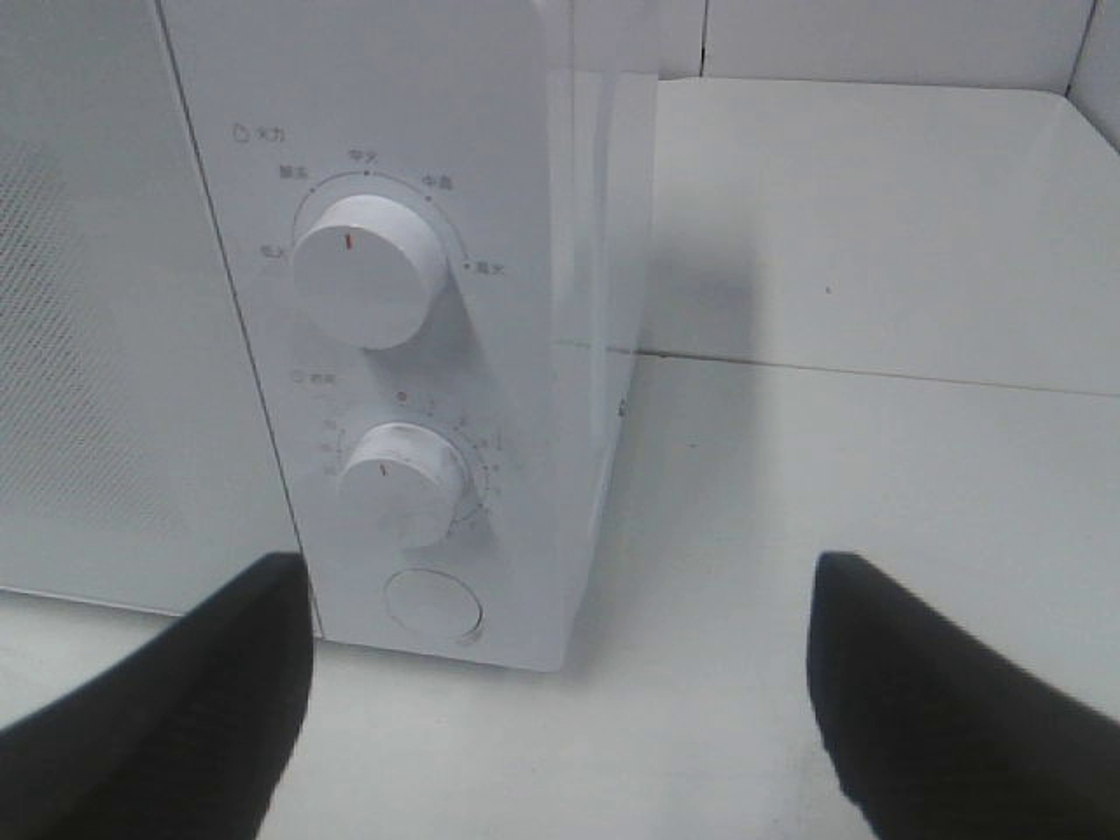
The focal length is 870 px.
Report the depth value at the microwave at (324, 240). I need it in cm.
Looks like 21.4 centimetres.
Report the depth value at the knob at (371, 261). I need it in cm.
Looks like 21.5 centimetres.
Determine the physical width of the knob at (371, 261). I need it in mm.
About 35 millimetres, judging by the image.
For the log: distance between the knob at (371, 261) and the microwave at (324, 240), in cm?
It's about 1.2 centimetres.
